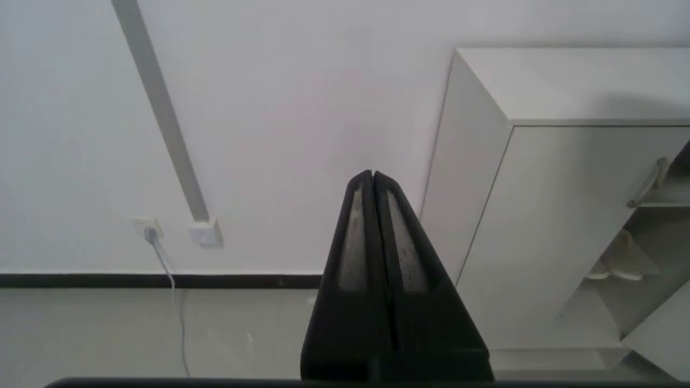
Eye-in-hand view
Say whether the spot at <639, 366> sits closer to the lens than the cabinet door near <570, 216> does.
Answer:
No.
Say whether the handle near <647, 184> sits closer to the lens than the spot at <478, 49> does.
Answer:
Yes.
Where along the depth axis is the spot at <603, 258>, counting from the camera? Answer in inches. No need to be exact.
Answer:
Roughly 29 in.
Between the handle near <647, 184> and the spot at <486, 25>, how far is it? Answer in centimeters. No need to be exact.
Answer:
Roughly 34 cm.
